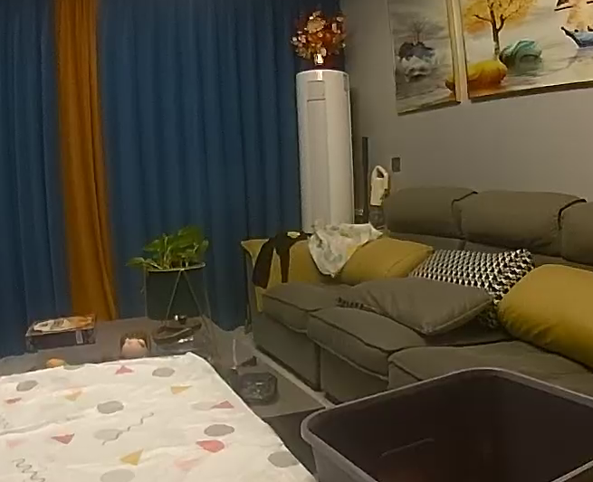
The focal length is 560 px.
Tell me how far into the scene point column 338, row 241 sits, measured from the camera. 3.02 m
Tell me how far into the scene point column 570, row 17 sits, measured from the camera. 2.12 m
Tell me how far into the scene point column 505, row 386 sits, measured from the camera. 0.52 m
